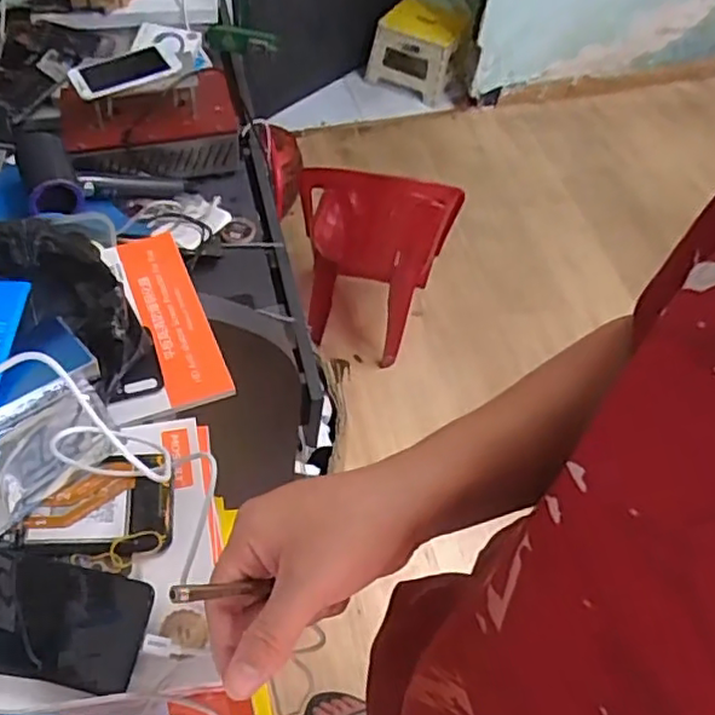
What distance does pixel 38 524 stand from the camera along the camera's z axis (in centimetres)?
43.0

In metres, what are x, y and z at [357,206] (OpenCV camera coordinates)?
(-0.017, -0.304, 1.479)

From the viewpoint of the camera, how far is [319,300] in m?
1.71

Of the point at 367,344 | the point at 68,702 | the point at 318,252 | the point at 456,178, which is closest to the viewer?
the point at 68,702

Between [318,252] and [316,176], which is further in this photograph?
[318,252]

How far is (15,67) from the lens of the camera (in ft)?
3.65

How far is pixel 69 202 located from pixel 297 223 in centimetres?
119.4

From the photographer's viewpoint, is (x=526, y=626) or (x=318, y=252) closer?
(x=526, y=626)

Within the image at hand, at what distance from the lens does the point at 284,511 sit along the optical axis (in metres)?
0.35

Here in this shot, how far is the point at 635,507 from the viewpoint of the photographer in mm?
270

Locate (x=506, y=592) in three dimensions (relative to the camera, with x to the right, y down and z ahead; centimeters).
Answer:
(6.9, 11.6, 34.1)

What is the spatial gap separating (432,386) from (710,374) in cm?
155.3

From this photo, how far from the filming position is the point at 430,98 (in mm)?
2485

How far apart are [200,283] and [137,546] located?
51.4 centimetres

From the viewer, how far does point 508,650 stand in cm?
32.8

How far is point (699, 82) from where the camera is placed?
2424mm

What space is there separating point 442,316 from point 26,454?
62.55 inches

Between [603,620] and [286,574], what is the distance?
0.461ft

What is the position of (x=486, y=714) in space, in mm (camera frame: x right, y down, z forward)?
(61, 177, 335)

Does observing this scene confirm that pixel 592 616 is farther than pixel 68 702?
No

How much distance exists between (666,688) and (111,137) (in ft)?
3.24

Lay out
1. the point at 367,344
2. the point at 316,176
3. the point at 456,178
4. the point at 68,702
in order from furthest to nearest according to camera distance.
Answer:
the point at 456,178 > the point at 367,344 > the point at 316,176 > the point at 68,702

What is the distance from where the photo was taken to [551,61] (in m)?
2.41
